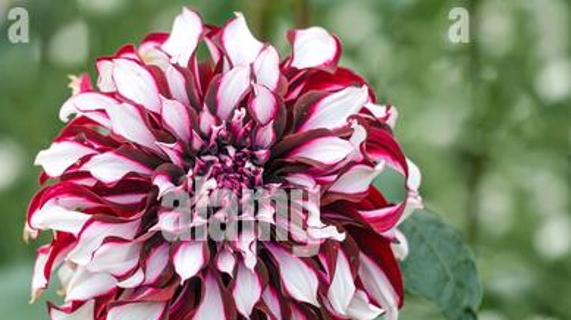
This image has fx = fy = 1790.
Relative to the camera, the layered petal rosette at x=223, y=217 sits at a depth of 0.618 m.
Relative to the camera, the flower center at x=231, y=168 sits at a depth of 0.626 m.
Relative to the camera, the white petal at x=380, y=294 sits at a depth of 0.639 m.
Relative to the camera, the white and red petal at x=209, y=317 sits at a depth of 0.612 m.
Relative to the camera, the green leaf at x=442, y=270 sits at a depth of 0.678 m.
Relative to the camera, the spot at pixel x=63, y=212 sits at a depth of 0.623 m.
